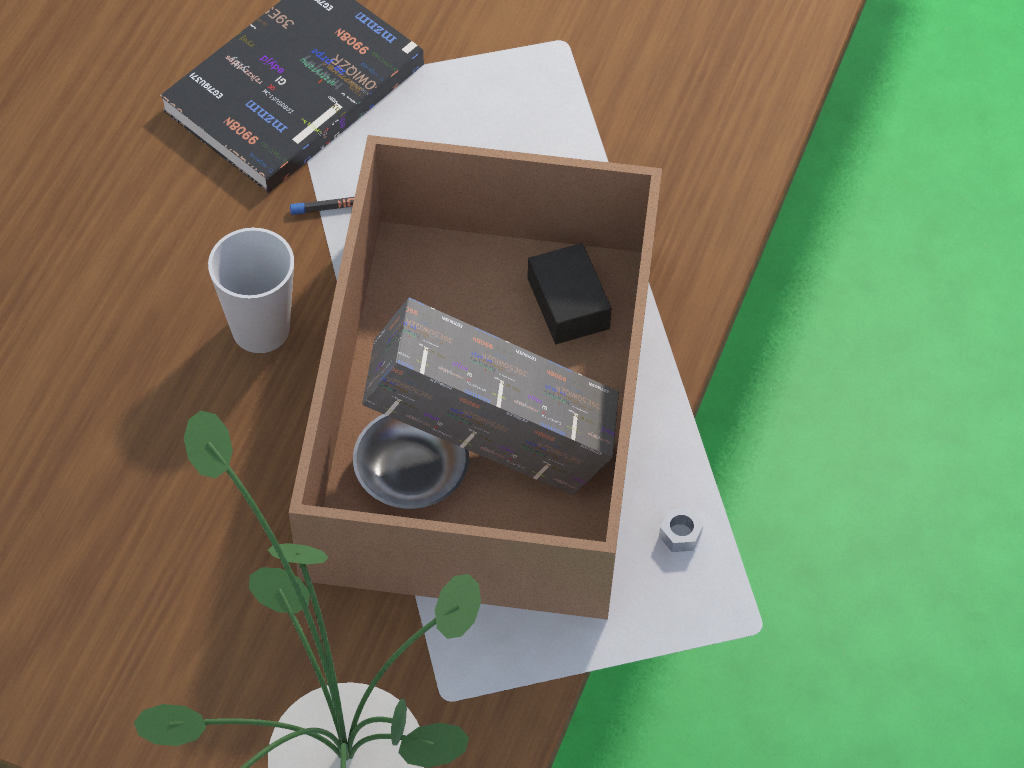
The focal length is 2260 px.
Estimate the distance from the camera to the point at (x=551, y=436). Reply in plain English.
The distance from the camera to the point at (x=551, y=436) is 1.86 meters.
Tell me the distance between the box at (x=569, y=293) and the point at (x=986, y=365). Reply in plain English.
The distance of the box at (x=569, y=293) from the point at (x=986, y=365) is about 0.99 meters.
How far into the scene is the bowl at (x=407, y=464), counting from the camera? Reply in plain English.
The bowl at (x=407, y=464) is at a depth of 1.94 meters.
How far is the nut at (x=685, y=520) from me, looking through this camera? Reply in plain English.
From the lens, the nut at (x=685, y=520) is about 1.91 meters away.
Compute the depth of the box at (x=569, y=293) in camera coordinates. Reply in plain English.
The range from the camera to the box at (x=569, y=293) is 1.99 meters.
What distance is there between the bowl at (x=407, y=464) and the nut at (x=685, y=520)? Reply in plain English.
Measured point to point, the bowl at (x=407, y=464) and the nut at (x=685, y=520) are 0.24 meters apart.
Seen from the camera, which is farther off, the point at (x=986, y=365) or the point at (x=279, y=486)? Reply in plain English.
In this photo, of the point at (x=986, y=365) and the point at (x=279, y=486), the more distant one is the point at (x=986, y=365).
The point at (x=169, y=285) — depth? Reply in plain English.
Looking through the camera, the point at (x=169, y=285) is about 2.04 meters away.
